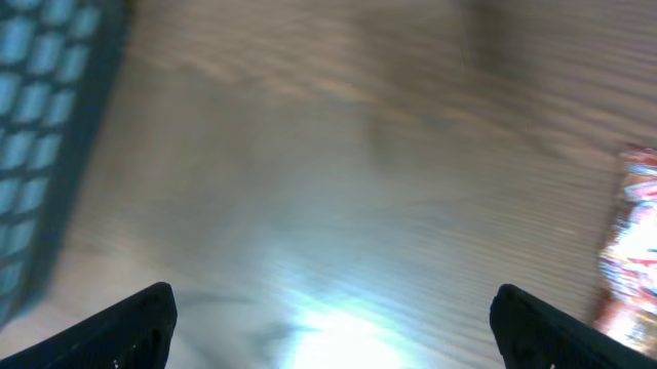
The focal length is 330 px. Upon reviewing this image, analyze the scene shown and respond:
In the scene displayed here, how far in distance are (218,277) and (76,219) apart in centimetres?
15.1

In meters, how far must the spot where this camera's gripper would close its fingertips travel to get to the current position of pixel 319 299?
0.199

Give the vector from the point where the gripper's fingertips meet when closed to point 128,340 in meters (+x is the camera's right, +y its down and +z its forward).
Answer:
(-0.046, 0.003, -0.018)

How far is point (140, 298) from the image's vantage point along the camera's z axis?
3.21 inches

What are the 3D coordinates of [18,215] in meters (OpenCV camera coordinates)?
(-0.241, 0.023, 0.254)

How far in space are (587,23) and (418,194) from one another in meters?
0.182

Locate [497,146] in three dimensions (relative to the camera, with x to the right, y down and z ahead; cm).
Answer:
(13.1, -3.1, 26.2)

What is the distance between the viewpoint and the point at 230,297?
0.966ft

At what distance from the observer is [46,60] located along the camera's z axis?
9.07 inches

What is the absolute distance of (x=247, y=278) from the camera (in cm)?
29.2

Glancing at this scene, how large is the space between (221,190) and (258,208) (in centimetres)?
3.8

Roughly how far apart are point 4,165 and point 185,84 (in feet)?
0.461

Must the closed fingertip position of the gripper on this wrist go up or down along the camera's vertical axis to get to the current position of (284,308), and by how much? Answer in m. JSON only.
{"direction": "down", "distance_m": 0.072}

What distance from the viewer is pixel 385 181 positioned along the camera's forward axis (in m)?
0.275

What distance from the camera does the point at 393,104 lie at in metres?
0.273

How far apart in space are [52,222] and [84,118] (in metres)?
0.097

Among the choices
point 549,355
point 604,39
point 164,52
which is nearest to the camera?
point 549,355

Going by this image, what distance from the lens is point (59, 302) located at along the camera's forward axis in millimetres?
318

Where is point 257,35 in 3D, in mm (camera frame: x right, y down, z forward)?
(-65, -130, 288)

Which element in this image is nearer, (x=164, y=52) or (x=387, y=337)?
(x=387, y=337)

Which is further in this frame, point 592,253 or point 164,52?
point 164,52

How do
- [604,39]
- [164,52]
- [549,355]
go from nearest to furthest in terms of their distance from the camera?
1. [549,355]
2. [604,39]
3. [164,52]

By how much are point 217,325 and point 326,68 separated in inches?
9.66

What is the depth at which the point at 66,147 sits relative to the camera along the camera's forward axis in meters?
0.275

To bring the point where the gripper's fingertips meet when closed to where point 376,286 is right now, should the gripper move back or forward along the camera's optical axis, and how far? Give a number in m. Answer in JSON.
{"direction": "forward", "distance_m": 0.182}

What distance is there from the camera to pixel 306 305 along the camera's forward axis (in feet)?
0.936

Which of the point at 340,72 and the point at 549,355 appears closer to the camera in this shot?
the point at 549,355
